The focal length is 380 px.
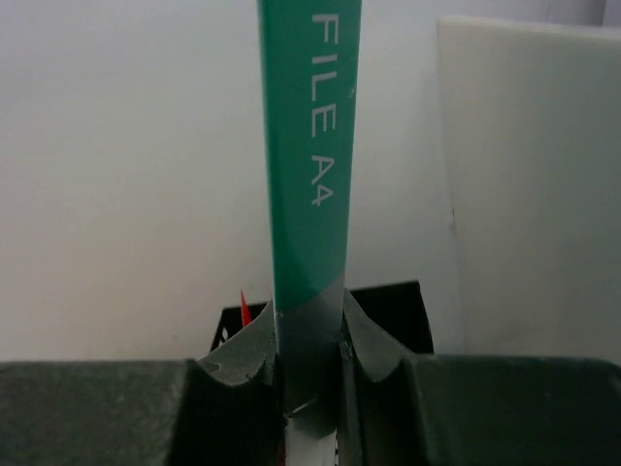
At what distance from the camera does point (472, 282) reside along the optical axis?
55.9 cm

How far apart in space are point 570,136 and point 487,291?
0.288m

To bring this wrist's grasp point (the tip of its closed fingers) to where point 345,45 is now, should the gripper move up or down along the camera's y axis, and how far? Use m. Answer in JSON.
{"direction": "up", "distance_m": 0.056}

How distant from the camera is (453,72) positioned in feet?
1.369

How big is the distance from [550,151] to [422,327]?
25.6 centimetres

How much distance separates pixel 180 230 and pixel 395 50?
37.2cm

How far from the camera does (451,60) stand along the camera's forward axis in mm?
412

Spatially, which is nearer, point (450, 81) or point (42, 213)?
point (450, 81)

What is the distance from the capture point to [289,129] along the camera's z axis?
2.60 inches

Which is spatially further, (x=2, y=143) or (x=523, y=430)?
(x=2, y=143)

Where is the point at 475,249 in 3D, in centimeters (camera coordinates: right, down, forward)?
(21.5, 1.9, 50.9)

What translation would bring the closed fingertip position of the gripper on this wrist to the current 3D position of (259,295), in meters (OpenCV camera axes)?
(-0.089, 0.074, 0.473)

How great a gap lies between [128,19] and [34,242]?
0.348 metres

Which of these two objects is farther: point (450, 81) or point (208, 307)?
point (208, 307)

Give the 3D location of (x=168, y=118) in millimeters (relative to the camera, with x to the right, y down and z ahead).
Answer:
(-181, -144, 469)

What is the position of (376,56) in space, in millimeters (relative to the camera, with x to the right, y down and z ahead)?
(72, -210, 445)

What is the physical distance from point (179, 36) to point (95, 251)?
0.333 meters

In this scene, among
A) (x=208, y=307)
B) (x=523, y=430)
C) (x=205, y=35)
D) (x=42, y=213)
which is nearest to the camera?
(x=523, y=430)

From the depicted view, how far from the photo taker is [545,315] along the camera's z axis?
362 millimetres

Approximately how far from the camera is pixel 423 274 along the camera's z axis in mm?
613

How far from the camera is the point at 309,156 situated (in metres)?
0.070

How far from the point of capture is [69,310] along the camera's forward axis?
62.1 centimetres

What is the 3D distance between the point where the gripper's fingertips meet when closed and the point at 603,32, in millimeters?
233

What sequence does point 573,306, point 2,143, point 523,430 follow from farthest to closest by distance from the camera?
point 2,143 → point 573,306 → point 523,430

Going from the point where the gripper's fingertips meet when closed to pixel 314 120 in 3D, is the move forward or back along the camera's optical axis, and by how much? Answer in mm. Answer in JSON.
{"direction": "back", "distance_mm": 81}

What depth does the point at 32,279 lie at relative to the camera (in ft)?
1.918

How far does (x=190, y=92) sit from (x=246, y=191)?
14.3 centimetres
